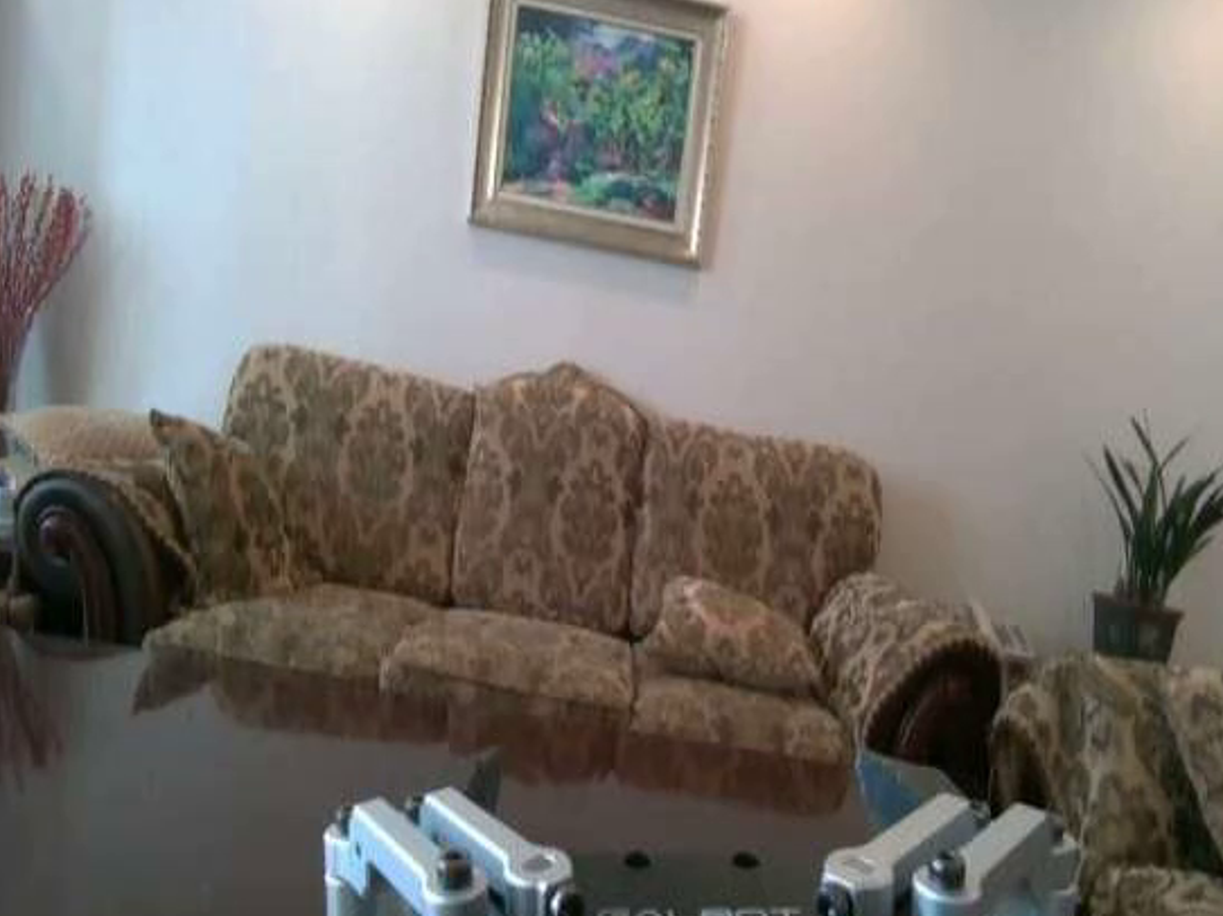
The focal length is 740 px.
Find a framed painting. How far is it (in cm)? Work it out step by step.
Position in the image: (601, 71)
Endpoints: (481, 103), (714, 130)
Apparent size = √((714 - 481)² + (130 - 103)²) = 235 px
Real size ≈ 79.8 cm
Depth = focal length × real size / apparent size = 740 × 79.8 / 235 = 251.3 cm
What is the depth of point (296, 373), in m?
2.271
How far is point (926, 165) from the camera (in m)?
2.548
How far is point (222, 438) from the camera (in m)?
1.896
